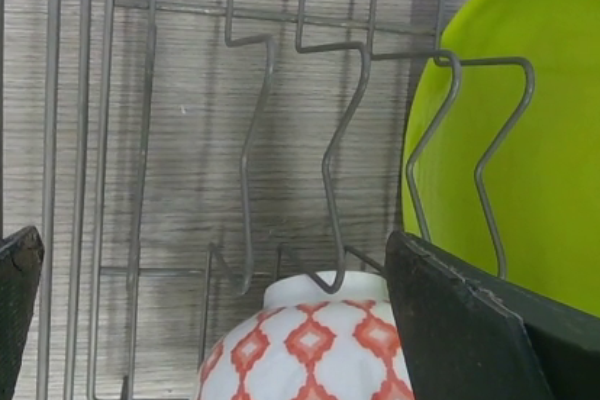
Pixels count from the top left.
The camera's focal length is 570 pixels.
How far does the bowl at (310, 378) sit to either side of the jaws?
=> Right 2.7 cm.
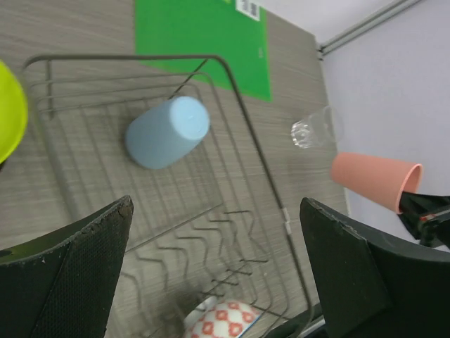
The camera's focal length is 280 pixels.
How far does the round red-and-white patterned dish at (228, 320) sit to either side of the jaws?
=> Right 0.7 cm.
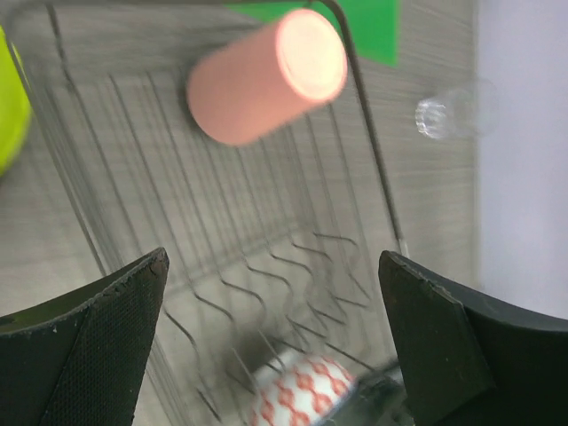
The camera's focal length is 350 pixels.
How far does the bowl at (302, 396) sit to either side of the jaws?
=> Right 1.8 cm.
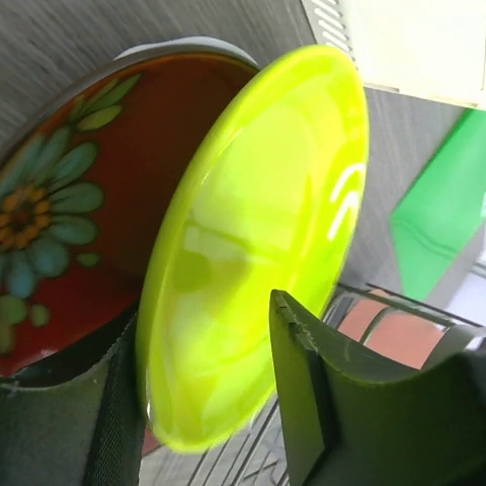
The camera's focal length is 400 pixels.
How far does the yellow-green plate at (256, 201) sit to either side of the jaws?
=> Right 1.5 cm.
